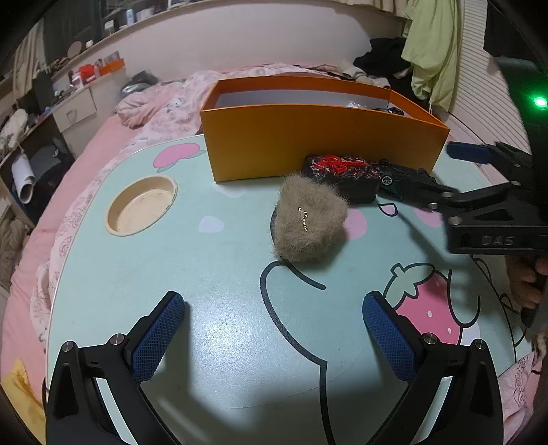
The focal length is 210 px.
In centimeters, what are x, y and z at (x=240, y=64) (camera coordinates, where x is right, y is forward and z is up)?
(-20.5, 97.6, 102.6)

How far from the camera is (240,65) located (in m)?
0.98

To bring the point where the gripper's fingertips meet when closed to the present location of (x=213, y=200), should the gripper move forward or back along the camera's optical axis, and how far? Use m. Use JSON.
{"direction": "forward", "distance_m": 0.031}

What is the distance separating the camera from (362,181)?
14.2 centimetres

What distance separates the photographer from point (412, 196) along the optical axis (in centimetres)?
13.2

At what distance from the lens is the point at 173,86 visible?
75.3cm

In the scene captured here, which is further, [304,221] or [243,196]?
[243,196]

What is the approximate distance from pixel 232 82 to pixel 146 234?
192mm

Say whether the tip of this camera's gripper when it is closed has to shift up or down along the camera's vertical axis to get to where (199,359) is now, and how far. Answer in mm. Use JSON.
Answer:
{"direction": "down", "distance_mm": 30}

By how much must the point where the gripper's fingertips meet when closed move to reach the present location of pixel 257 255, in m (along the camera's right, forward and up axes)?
(-0.010, 0.000, 0.020)

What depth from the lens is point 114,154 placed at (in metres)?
0.53

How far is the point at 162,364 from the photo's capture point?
0.280ft

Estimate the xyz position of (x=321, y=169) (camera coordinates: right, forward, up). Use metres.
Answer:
(0.034, 0.144, 0.045)

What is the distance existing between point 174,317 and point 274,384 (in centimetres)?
6.0

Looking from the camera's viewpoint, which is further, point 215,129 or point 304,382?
point 215,129

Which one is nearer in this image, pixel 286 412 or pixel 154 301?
pixel 286 412

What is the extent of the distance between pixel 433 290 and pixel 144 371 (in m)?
0.17

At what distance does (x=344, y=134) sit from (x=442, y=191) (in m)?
0.08

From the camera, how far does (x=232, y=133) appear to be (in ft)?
0.44

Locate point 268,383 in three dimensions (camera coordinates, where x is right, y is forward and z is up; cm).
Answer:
(-0.3, 8.4, -7.3)

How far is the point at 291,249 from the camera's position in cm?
11.0

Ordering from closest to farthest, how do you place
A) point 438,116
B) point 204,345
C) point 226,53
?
point 204,345 < point 438,116 < point 226,53

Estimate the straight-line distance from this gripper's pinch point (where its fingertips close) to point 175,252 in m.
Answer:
0.07

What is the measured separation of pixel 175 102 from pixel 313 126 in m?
0.63

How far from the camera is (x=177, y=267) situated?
0.12 m

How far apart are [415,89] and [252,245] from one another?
1.15 meters

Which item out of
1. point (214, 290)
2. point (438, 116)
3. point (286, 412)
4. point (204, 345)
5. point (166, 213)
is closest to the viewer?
point (286, 412)
